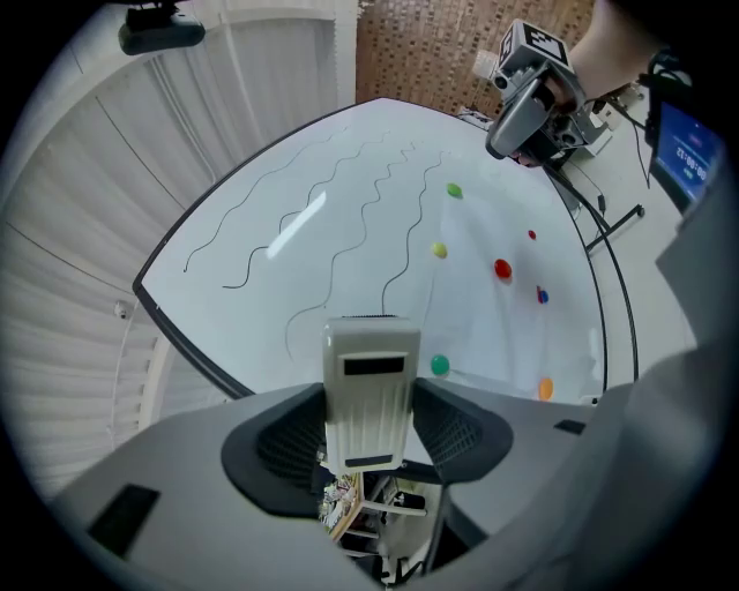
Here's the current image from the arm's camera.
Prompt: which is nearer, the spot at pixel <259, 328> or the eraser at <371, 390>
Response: the eraser at <371, 390>

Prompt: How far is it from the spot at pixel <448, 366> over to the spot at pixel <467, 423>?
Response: about 11.3 cm

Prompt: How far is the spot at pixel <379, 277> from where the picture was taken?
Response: about 19.5 cm

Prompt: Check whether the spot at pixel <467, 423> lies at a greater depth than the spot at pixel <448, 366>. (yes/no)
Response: no

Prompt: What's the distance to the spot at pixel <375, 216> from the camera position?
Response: about 23.2 cm

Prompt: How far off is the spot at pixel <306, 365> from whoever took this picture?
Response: about 15.3 cm

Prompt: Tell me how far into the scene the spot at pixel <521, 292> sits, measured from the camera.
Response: about 20.5 cm

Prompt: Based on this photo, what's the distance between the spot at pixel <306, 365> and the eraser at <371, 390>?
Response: about 8.3 cm

